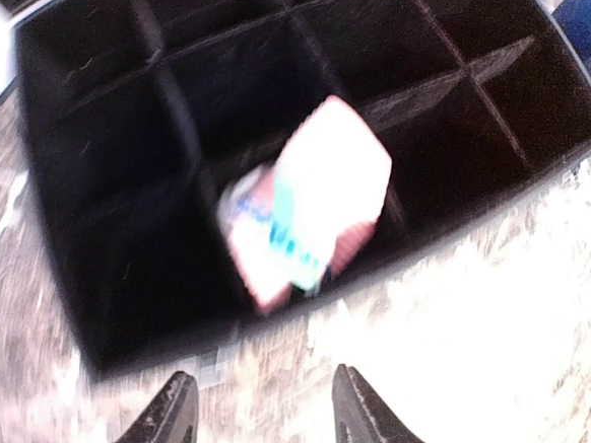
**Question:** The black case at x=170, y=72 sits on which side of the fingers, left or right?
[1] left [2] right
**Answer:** 1

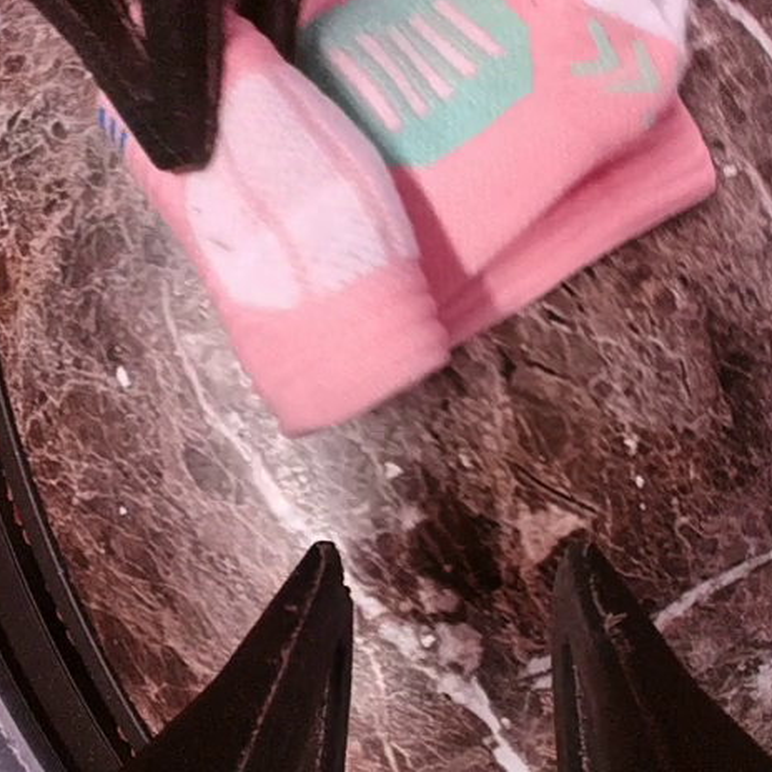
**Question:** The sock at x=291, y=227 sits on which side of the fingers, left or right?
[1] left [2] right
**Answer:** 1

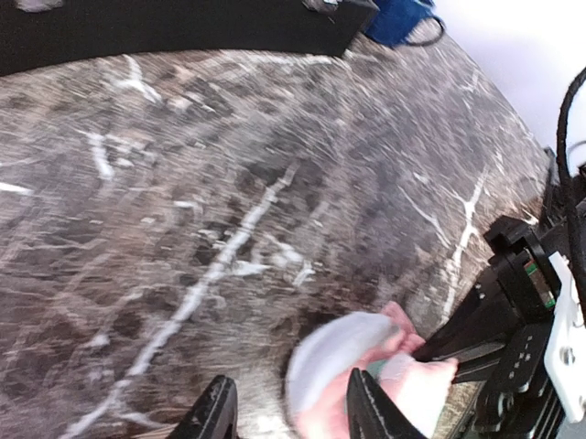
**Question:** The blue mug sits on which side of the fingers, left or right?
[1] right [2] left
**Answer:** 1

